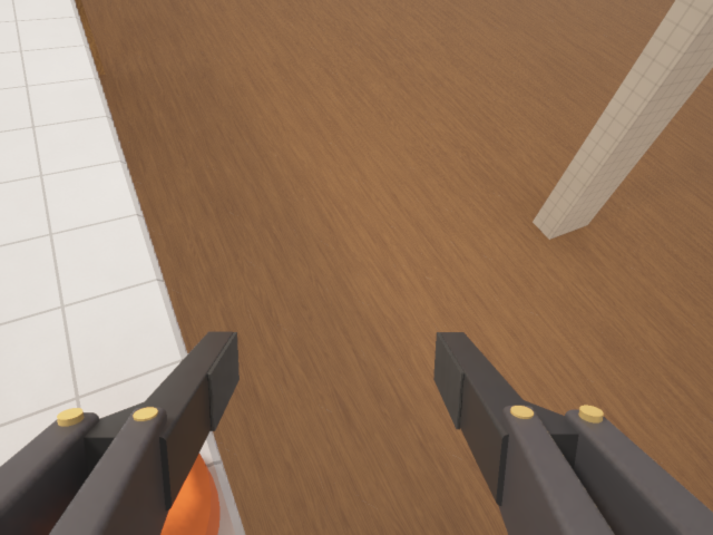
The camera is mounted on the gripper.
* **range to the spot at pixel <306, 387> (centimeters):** 97.7
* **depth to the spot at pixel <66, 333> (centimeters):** 15.7
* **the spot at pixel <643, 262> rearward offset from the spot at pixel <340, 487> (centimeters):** 50.2
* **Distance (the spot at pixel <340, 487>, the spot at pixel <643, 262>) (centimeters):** 113.7
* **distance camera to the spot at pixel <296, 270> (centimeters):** 116.9
